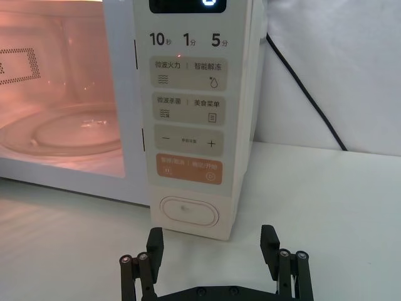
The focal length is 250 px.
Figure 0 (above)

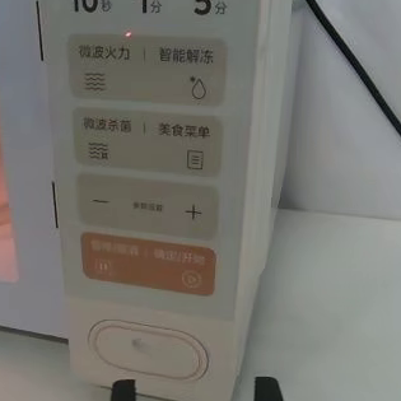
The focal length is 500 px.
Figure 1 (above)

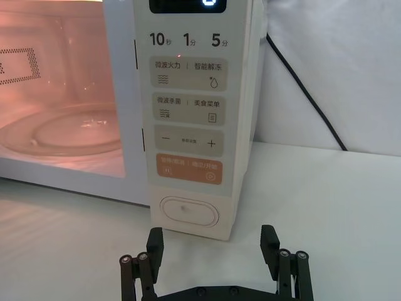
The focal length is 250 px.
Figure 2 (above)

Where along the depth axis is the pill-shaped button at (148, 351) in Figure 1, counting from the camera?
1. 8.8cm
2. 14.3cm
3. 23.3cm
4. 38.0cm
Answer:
3.
